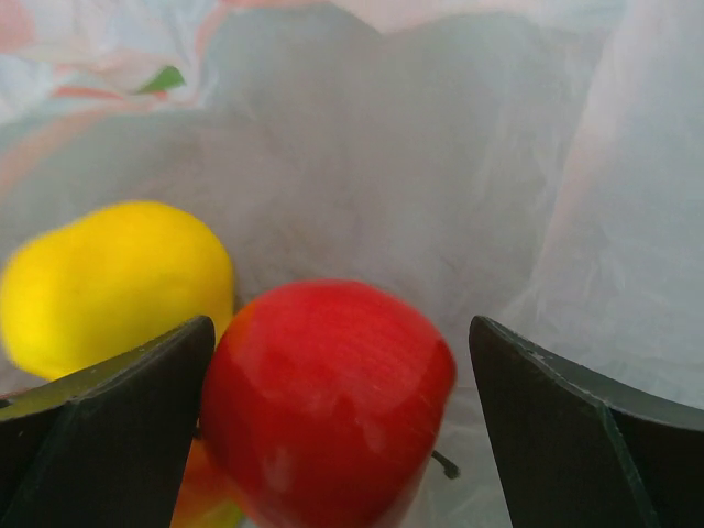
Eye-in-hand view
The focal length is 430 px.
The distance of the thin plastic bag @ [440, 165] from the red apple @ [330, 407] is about 13.9 centimetres.
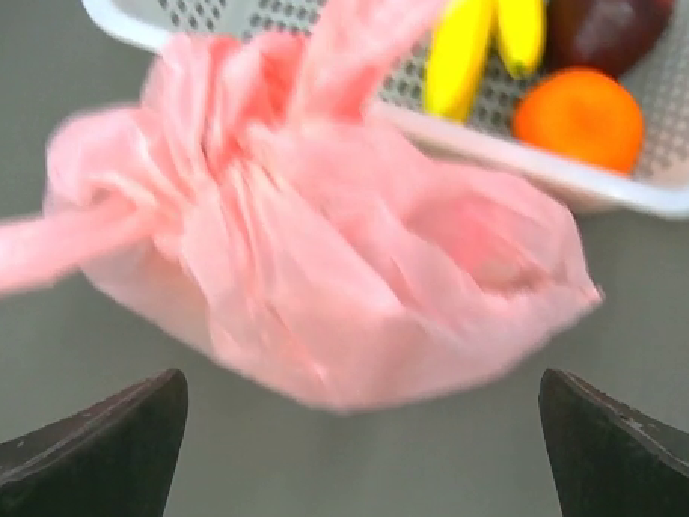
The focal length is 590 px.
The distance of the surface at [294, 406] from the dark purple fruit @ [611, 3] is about 30.1 centimetres.
